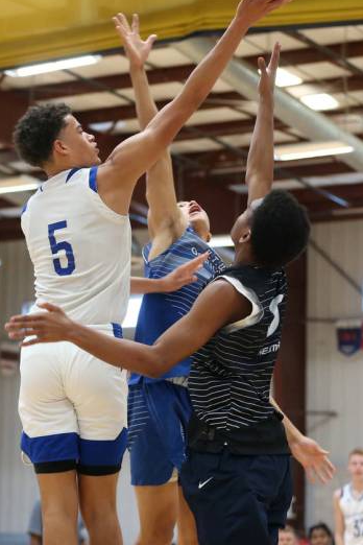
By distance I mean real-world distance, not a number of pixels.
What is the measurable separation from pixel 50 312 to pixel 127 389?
1402mm

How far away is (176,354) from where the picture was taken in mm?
4048

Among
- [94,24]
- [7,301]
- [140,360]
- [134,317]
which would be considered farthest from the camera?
[7,301]

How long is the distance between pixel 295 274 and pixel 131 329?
3.53m

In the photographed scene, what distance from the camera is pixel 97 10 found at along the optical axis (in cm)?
801

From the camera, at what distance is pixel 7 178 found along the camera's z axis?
63.3ft

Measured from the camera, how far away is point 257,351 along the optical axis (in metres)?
4.37

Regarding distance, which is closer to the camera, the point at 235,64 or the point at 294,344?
the point at 235,64

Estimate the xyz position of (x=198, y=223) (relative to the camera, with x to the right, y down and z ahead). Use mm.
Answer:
(84, -237, 5894)

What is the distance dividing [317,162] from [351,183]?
1325 mm

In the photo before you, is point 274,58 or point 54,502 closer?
point 54,502

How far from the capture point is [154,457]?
5390mm

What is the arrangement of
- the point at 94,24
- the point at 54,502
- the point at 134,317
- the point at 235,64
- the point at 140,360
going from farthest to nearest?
the point at 134,317 > the point at 235,64 > the point at 94,24 > the point at 54,502 > the point at 140,360

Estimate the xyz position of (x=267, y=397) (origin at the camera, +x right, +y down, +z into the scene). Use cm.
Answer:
(32, 46, 446)

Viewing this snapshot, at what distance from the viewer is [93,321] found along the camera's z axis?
15.7 ft

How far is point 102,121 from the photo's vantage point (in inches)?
797

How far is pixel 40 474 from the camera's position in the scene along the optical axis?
483 centimetres

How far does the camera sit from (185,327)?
4.09 meters

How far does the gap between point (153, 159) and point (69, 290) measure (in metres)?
0.63

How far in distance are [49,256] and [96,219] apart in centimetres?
25

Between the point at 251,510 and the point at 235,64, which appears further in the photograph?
the point at 235,64

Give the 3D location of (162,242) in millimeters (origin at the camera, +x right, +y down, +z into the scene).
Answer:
(-91, -140, 5690)

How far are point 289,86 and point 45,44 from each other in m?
10.7
